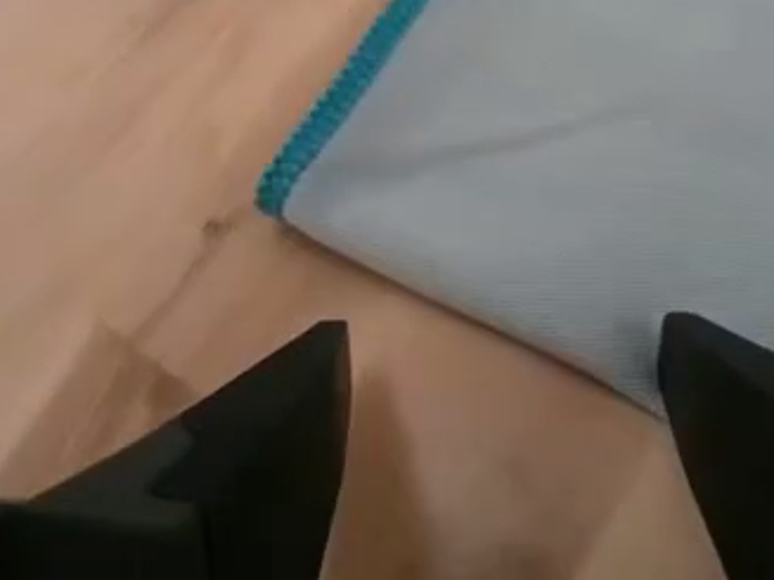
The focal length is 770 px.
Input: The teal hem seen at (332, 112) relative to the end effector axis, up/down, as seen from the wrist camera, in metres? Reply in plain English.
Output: In the end effector frame, the vertical misalignment between the approach axis and the teal hem seen at (332, 112) is 0.03 m up.
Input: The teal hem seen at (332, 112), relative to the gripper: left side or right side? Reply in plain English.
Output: In this image, the teal hem seen at (332, 112) sits on the gripper's left.
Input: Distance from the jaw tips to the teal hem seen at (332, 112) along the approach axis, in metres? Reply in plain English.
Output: Measured along the approach axis, the fingertips are short of the teal hem seen at (332, 112) by 0.04 m.
